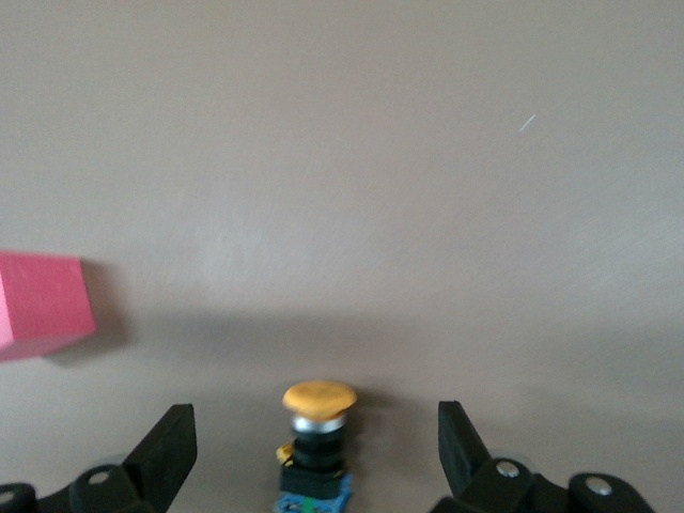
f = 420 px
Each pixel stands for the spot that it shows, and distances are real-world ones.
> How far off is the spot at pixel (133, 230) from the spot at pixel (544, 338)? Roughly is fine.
Roughly 28cm in a straight line.
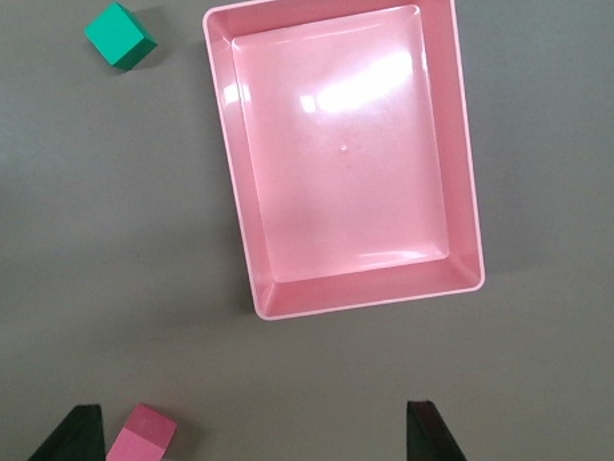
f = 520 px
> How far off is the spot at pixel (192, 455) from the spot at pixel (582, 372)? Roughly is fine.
Roughly 52cm in a straight line.
